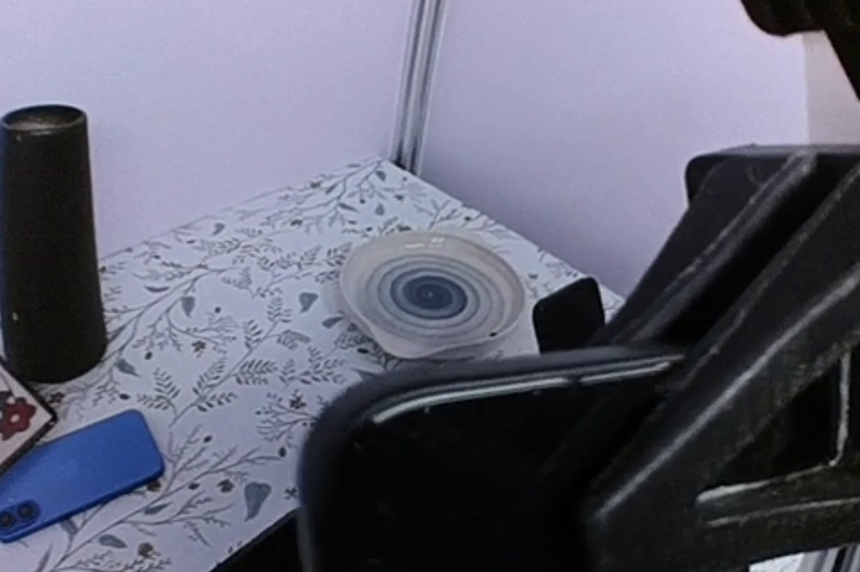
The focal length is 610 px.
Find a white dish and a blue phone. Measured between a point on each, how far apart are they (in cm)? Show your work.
White dish: pixel (432, 295), depth ≈ 60.3 cm
Blue phone: pixel (105, 459), depth ≈ 38.3 cm
Gap across the image ≈ 26.1 cm
Depth gap = 60.3 - 38.3 = 22.0 cm
Total distance = √(gap across the image² + depth gap²) = √(26.1² + 22.0²) = 34.1 cm
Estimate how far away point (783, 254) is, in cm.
8.3
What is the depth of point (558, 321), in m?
0.42
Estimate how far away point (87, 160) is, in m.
0.37
